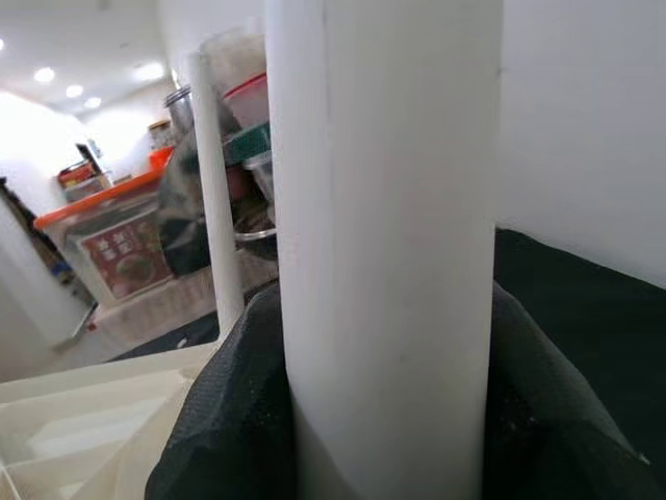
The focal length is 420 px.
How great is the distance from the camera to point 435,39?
6.2 centimetres

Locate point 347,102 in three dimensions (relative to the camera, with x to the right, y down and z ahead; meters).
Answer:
(0.002, -0.021, 0.062)

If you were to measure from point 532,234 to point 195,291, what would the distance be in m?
0.81

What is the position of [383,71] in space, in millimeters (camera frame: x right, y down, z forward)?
(7, -25, 62)

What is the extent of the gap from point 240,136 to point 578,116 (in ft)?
1.93

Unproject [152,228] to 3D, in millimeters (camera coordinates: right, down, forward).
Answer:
(-456, -42, 1047)

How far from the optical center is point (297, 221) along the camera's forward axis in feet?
0.20

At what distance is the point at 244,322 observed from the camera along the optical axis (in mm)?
69

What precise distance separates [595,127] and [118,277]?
1.04 meters

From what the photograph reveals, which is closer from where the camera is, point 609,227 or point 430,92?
point 430,92

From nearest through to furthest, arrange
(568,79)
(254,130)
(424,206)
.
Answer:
(424,206) < (568,79) < (254,130)

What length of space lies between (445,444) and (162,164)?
1.12 m

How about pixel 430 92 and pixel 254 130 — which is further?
pixel 254 130

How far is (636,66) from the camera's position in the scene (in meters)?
0.39

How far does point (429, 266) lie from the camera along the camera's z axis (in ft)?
0.18

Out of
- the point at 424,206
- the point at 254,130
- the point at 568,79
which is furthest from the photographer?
the point at 254,130

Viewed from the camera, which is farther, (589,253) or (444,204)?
(589,253)

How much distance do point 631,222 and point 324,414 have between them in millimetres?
522

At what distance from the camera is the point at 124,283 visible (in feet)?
3.48

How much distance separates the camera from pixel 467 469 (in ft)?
0.20

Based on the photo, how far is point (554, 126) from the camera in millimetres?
501

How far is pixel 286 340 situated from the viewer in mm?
64

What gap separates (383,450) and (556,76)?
52.0cm
